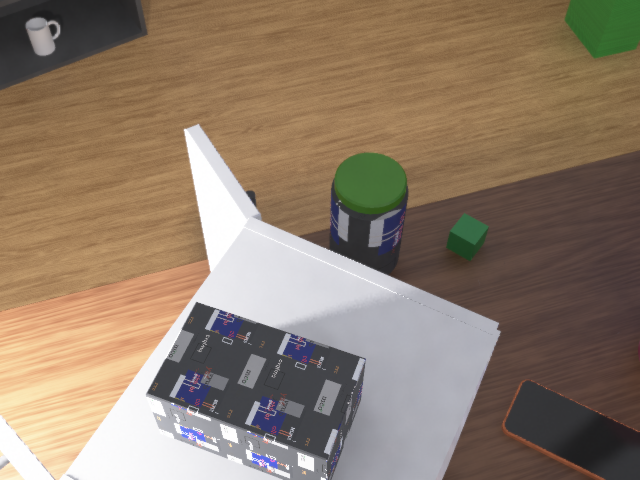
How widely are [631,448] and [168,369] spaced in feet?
1.782

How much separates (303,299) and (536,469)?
0.368 metres

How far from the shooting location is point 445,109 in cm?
243.1

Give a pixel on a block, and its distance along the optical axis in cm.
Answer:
(467, 237), 94.1 cm

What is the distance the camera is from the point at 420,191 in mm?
2238

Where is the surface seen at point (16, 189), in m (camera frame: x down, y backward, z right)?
(-0.142, -2.230, -0.856)

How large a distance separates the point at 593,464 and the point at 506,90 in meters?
1.841

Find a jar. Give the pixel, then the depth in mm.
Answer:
(368, 210), 830 mm

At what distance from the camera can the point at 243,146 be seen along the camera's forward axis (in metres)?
2.333

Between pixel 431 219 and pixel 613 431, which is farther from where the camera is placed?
pixel 431 219

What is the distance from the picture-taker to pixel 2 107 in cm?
242.0

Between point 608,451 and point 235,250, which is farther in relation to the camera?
point 608,451

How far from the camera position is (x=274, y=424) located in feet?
1.555

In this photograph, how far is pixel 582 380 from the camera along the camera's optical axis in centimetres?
87.0

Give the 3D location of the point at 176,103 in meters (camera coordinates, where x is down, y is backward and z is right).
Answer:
(-0.421, -2.436, -0.442)

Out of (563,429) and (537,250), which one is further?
(537,250)

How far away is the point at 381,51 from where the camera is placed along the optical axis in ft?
8.480

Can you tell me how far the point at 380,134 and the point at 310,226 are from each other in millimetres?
403

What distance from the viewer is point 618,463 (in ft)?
2.647
